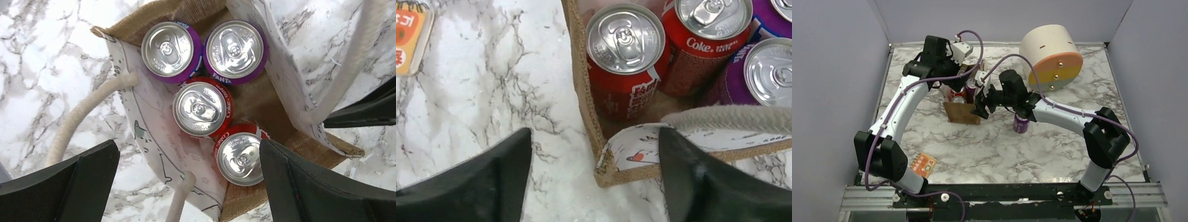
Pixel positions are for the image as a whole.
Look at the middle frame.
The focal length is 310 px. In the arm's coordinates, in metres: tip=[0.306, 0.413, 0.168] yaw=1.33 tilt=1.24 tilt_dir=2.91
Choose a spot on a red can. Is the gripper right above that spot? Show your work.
Red can: at (702, 35)
Spot straight below the gripper: (596, 137)
Offset right in the picture ~ 0.070 m
Offset up in the picture ~ 0.073 m
Picture right, in the arm's axes = (cos(yaw), sin(yaw)) = (cos(1.33), sin(1.33)) = (0.238, 0.971)
Picture up, in the arm's axes = (-sin(yaw), cos(yaw)) = (-0.971, 0.238)
Move = offset right * picture right + offset up * picture up = 0.070 * (0.238, 0.971) + 0.073 * (-0.971, 0.238) = (-0.054, 0.085) m
Target = tip + move = (0.306, 0.413) + (-0.054, 0.085) = (0.252, 0.498) m
Length of the move = sqrt((-0.054)**2 + 0.085**2) = 0.101 m
Lined up (within 0.02 m)? 0.101 >= 0.02, so no
